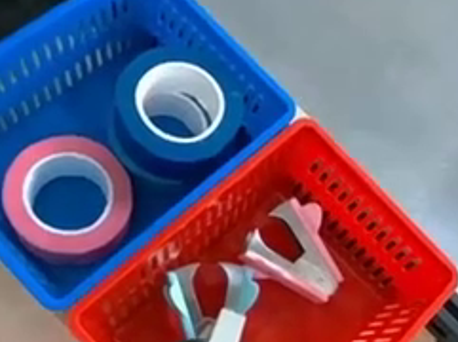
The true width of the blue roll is 6.2 cm.
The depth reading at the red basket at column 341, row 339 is 32.9 cm.
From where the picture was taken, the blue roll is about 31.0 cm away.
